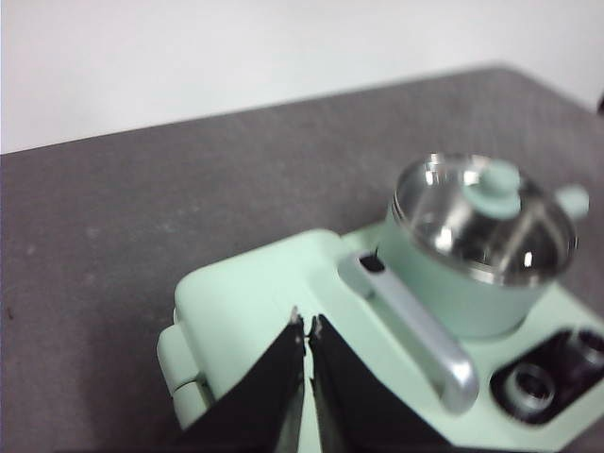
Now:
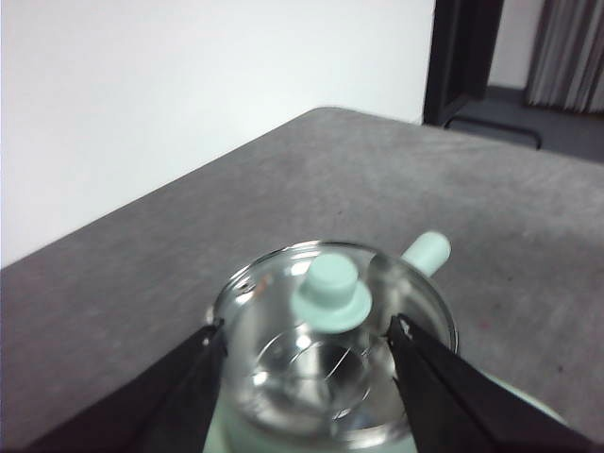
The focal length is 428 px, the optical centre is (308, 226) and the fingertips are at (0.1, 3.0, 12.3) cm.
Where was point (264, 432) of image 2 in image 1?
[427, 250]
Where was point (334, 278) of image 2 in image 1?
[503, 179]
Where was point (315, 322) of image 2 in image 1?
[476, 205]
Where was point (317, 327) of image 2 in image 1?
[477, 208]
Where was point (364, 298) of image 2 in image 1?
[516, 203]
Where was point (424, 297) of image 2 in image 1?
[556, 225]
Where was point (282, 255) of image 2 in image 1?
[461, 160]
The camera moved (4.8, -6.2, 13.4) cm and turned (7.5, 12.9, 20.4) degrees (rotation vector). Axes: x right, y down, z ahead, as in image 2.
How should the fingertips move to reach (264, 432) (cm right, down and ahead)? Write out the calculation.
Match in image 1: (427, 250)
Lens distortion: small
Corrected for the turn = (427, 250) rotated by (-7.5, -12.9, -20.4) degrees = (341, 279)
Disparity in y = 279 - 432 = -153 px
Pixels from centre = 279 - 226 = 53 px
Depth = (focal length * move down - pixels from centre * move ahead) / disparity = (428 * (-6.2) - 53 * 13.4) / (-153) = (-2653.6 - 710.2) / (-153) = -3363.8 / (-153) = 22.0 cm
Right of the camera = (x - centre x) * depth / focal length = (264 - 308) * 22.0 / 428 = -2.3 cm
Down from the camera = (y - centre y) * depth / focal length = (432 - 226) * 22.0 / 428 = 10.6 cm
From the fingertips = (right, down, depth) - fingertips = (-2.3, 10.6, 22.0) - (0.1, 3.0, 12.3) = (-2.4, 7.6, 9.7) cm
Between the fingers? no
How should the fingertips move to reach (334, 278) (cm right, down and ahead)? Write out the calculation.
Match in image 1: (503, 179)
Lens distortion: small
Corrected for the turn = (503, 179) rotated by (-7.5, -12.9, -20.4) degrees = (379, 192)
Disparity in y = 192 - 278 = -86 px
Pixels from centre = 192 - 226 = -34 px
Depth = (focal length * move down - pixels from centre * move ahead) / disparity = (428 * (-6.2) - (-34) * 13.4) / (-86) = (-2653.6 - (-455.6)) / (-86) = -2198 / (-86) = 25.6 cm
Right of the camera = (x - centre x) * depth / focal length = (334 - 308) * 25.6 / 428 = 1.6 cm
Down from the camera = (y - centre y) * depth / focal length = (278 - 226) * 25.6 / 428 = 3.1 cm
From the fingertips = (right, down, depth) - fingertips = (1.6, 3.1, 25.6) - (0.1, 3.0, 12.3) = (1.5, 0.1, 13.3) cm
Between the fingers? no
